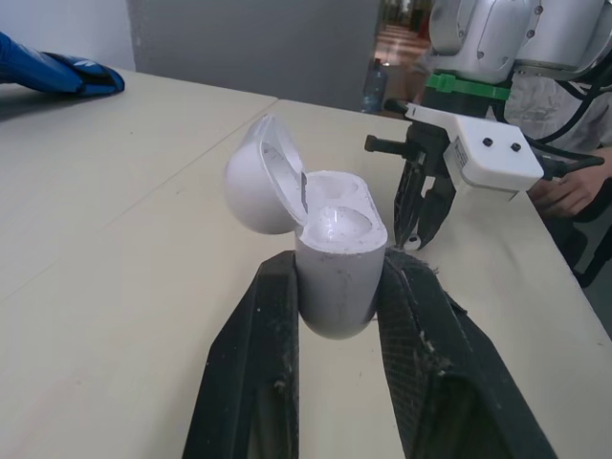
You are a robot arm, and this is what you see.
Give me the range from the camera to the white earbud case at x=325, y=244. Round it. Reply in plain English.
Answer:
The estimated depth of the white earbud case at x=325, y=244 from the camera is 8 cm.
Estimate the distance that separates the spot at pixel x=548, y=169 and the white earbud case at x=325, y=244. Round it. Reply in plain English.
Answer:
The 3D distance between the spot at pixel x=548, y=169 and the white earbud case at x=325, y=244 comes to 23 cm.
Tell me how far into the scene the spot at pixel x=207, y=365 sits, measured from the camera. Round it. Reply in plain English.
Answer:
The spot at pixel x=207, y=365 sits 6 cm from the camera.
Give the 3D distance separating the spot at pixel x=15, y=394 and the spot at pixel x=207, y=365. Round it. Reply in plain English.
Answer:
Between the spot at pixel x=15, y=394 and the spot at pixel x=207, y=365, the distance is 19 cm.
Please tell me the depth of the spot at pixel x=368, y=222 as seen from the camera. Round it. Reply in plain English.
Answer:
The camera is separated from the spot at pixel x=368, y=222 by 8 cm.
What is the distance between the camera and the spot at pixel x=15, y=394? Round it. Reply in plain English.
Answer:
The distance between the lens and the spot at pixel x=15, y=394 is 18 cm.
